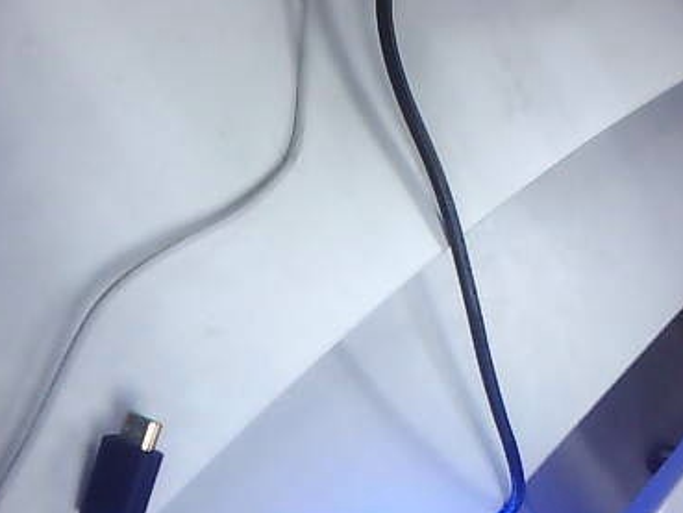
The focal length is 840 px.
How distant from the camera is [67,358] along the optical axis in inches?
10.95

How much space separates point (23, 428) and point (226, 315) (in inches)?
3.19

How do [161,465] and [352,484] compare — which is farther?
[352,484]

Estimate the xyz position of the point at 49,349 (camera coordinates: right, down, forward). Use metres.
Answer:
(-0.097, 0.031, 0.276)

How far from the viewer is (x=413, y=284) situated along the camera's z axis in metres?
0.421

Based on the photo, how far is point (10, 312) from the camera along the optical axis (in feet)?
0.890

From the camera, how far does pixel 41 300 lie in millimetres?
277

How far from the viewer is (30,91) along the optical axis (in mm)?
285

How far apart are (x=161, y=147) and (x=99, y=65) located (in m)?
0.035

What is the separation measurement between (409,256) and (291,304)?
0.196ft

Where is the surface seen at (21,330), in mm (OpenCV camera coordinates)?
(-105, 24, 272)

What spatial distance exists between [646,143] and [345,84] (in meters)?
0.248

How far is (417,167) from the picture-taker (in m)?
0.363

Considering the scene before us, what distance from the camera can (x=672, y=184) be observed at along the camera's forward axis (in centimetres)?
52.5

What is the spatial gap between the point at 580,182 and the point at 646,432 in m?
1.144

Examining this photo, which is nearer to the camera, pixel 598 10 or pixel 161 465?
pixel 161 465

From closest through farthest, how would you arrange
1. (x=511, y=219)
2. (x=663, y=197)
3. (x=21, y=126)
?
(x=21, y=126) < (x=511, y=219) < (x=663, y=197)

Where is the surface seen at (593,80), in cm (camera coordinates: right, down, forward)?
(12.3, -8.6, 42.3)

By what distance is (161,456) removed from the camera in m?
0.272

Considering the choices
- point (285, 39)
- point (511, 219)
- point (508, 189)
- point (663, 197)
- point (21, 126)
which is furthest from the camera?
point (663, 197)

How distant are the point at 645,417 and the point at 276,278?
134.0cm

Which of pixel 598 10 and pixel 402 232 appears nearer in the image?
pixel 402 232

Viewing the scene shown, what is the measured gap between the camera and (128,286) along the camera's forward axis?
0.292m
